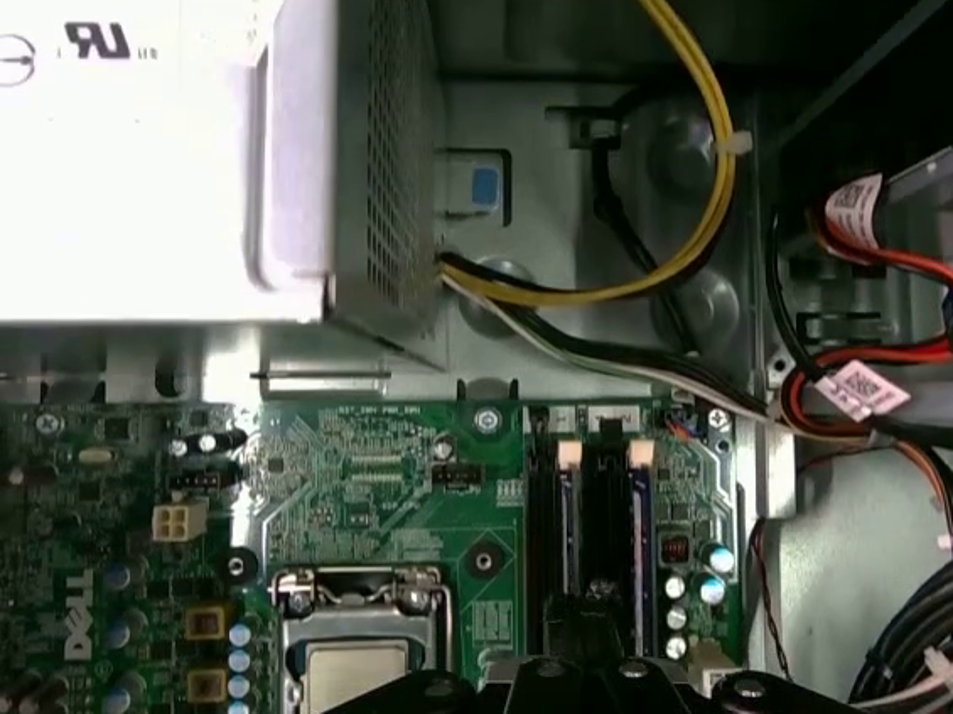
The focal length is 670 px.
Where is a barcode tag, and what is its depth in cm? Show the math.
Location: (849, 208)
Opposite edges: (850, 237), (855, 180)
Apparent span = sqrt((855 - 850)^2 + (237 - 180)^2) = 57 px
Physical span: about 1.4 cm
Distance = focal length * physical span / apparent span = 670 * 1.4 / 57 = 16.5 cm
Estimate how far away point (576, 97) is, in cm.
22.7
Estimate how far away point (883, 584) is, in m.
0.231
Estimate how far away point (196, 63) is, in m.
0.068
